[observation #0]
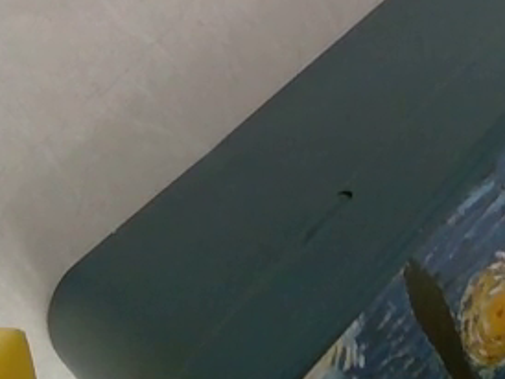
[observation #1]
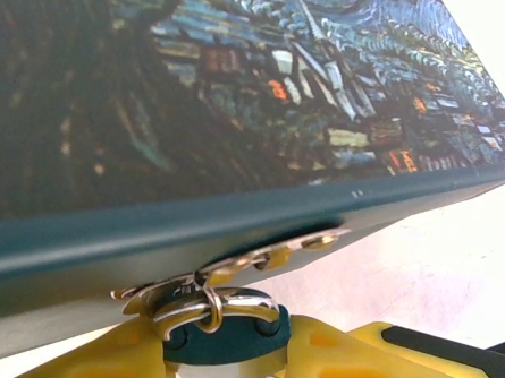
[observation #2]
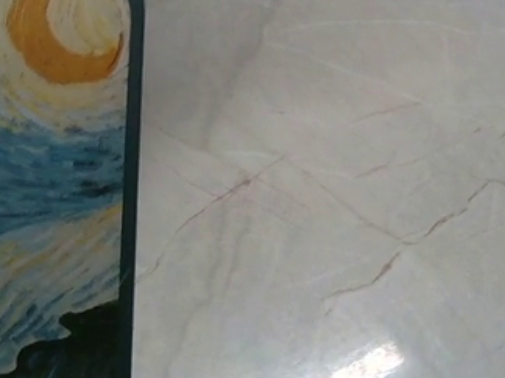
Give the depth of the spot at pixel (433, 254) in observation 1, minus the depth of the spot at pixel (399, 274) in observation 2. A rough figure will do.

0.13 metres.

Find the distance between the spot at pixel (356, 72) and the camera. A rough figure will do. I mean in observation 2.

0.19 metres.

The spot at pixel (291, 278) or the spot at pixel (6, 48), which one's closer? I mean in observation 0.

The spot at pixel (291, 278).

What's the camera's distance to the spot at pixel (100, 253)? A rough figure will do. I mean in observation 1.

0.05 metres.

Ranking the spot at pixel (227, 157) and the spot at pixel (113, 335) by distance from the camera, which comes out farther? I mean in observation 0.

The spot at pixel (227, 157).

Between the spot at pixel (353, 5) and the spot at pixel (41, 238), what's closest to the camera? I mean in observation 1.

The spot at pixel (41, 238).

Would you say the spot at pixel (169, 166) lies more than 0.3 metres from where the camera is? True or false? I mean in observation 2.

False.

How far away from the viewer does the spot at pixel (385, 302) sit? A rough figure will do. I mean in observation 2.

0.20 metres.

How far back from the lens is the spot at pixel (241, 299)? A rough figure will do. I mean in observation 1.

0.08 metres.

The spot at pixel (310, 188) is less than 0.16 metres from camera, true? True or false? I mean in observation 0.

True.

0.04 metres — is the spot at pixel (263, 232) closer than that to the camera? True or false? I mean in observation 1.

False.

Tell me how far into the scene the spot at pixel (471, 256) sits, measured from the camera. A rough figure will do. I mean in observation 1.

0.39 metres.

